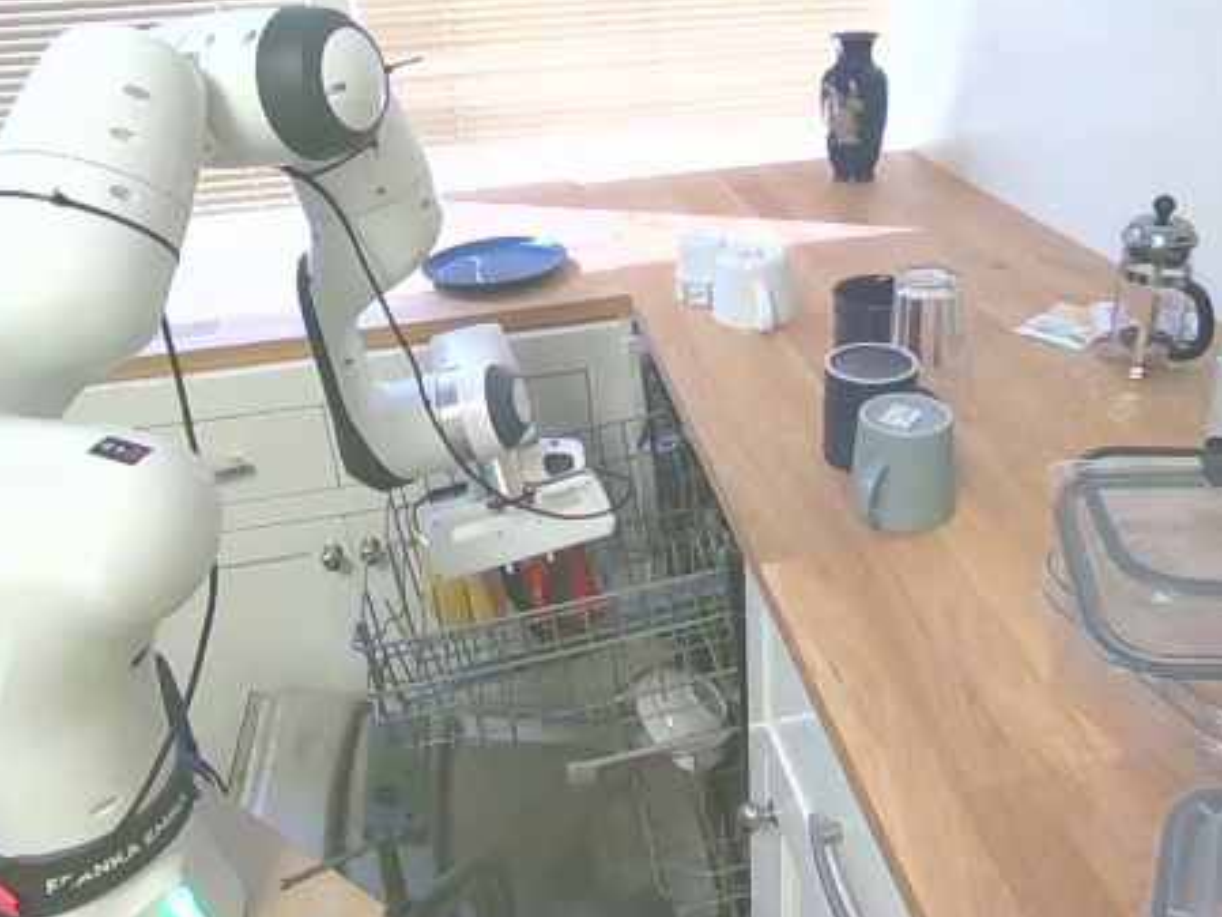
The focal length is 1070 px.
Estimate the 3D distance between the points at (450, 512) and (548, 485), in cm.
10.7
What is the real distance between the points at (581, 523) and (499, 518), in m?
0.09
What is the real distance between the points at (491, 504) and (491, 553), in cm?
5.5
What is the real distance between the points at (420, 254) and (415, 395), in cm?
17.3
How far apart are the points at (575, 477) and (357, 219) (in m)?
0.39
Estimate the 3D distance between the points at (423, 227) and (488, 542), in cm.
39.7
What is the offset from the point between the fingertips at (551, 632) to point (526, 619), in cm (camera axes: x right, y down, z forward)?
-2.5, -1.9, -1.6
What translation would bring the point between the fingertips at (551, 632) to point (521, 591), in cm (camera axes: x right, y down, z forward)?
-3.0, -4.9, -1.9
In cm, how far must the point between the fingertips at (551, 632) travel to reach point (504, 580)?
8.0
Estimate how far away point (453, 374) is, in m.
1.01
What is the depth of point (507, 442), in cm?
101.3
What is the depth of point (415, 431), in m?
0.99
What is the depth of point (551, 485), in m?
1.11
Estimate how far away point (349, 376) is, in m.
0.95
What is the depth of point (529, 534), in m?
1.13
